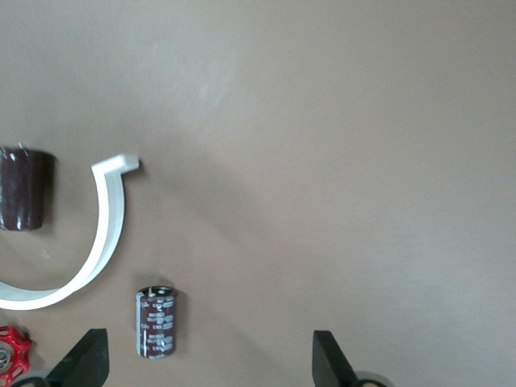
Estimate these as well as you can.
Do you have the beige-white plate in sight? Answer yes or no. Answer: No.
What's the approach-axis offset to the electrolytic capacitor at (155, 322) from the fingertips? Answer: Around 8.4 cm to go.
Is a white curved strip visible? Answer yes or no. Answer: Yes.
